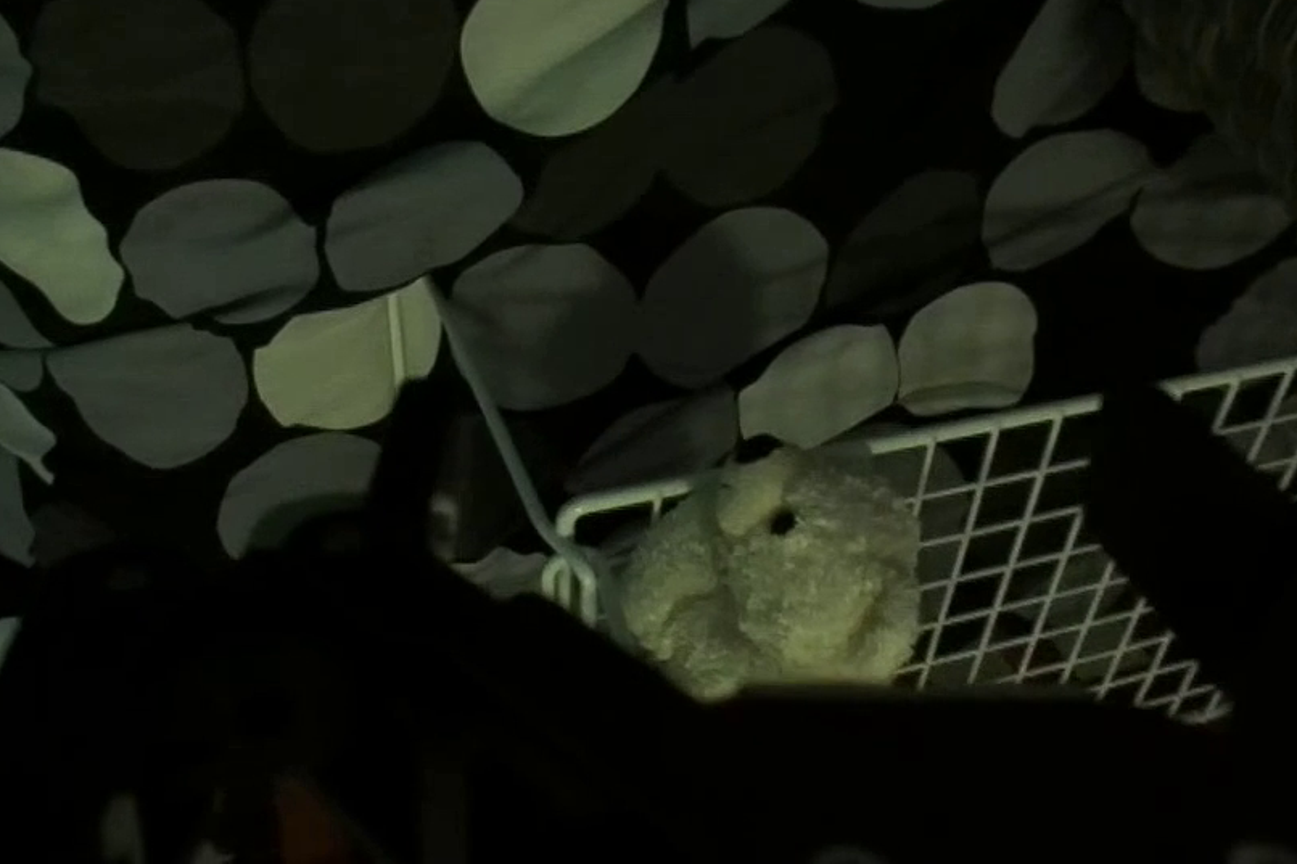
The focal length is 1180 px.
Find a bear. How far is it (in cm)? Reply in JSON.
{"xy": [779, 583], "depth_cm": 35.5}
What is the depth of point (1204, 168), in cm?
61.4
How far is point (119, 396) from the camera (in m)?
0.534
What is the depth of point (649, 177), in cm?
50.2
